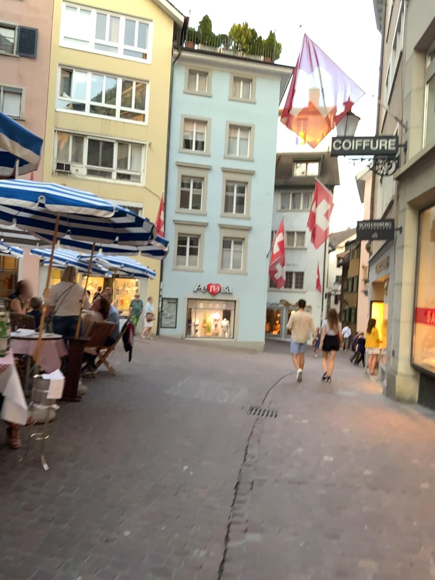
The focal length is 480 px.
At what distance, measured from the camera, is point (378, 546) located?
2846 mm

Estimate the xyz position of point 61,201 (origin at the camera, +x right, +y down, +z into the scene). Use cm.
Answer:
(-135, -71, 422)

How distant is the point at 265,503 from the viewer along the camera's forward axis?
3408mm

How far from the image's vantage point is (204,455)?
433 centimetres

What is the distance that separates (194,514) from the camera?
10.2ft

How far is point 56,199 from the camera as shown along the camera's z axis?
416 cm

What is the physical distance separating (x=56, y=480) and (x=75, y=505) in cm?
42

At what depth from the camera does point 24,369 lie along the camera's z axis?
3504mm

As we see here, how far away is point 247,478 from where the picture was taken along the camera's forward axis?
153 inches

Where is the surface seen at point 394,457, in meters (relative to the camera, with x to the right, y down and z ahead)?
(1.66, 1.62, 4.52)

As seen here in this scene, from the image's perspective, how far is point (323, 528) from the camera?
3055 millimetres

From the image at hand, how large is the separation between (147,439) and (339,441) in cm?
196

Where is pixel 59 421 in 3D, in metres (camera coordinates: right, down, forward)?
(-1.58, 1.38, 4.87)

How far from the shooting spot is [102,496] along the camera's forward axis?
127 inches
